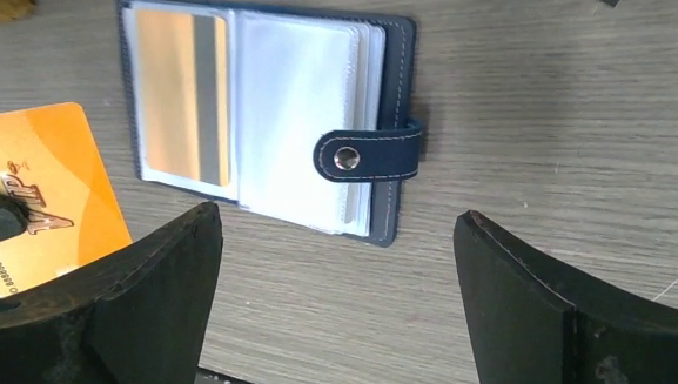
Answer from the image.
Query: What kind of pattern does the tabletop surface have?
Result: A greyish wood grain
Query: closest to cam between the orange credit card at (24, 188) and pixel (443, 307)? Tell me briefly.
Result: The orange credit card at (24, 188), I think.
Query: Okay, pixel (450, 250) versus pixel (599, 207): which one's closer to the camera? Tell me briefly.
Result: It looks like pixel (599, 207) is nearer.
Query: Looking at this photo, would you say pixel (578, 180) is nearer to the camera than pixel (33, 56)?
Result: Yes.
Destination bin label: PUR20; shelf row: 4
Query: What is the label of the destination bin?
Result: PUR20
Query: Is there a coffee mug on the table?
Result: No, there isn't one.
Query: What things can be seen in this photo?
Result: A navy card holder with clear sleeves and a striped card inside, an orange card with a black round thing on it, two black gripper jaws, and partial objects at the edges, all over a wood-look surface.
